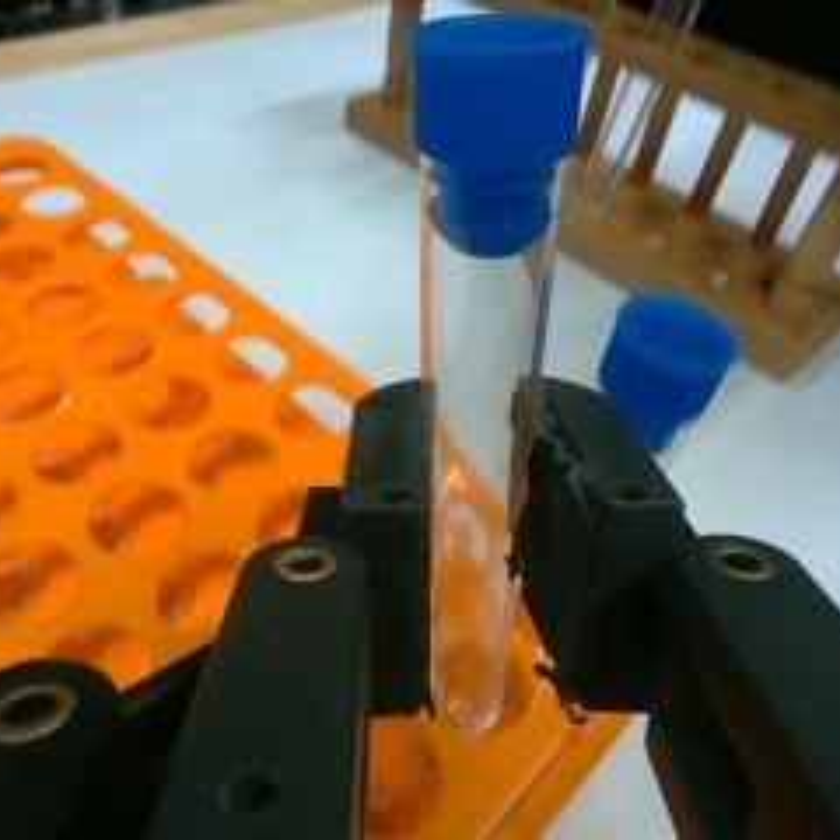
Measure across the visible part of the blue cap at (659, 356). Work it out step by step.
Physical span ~ 1.7 cm
Edges: (617, 314), (706, 403)
Span in pixels = sqrt((706 - 617)**2 + (403 - 314)**2) = 126 px
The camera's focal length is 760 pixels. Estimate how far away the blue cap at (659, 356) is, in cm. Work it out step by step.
Distance from the camera = focal length * physical span / span in pixels = 760 * 1.7 / 126 = 10.3 cm
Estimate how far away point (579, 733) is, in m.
0.127
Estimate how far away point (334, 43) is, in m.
0.459
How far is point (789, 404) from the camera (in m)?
0.269
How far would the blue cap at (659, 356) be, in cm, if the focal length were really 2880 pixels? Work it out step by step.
Distance from the camera = focal length * physical span / span in pixels = 2880 * 1.7 / 126 = 38.9 cm
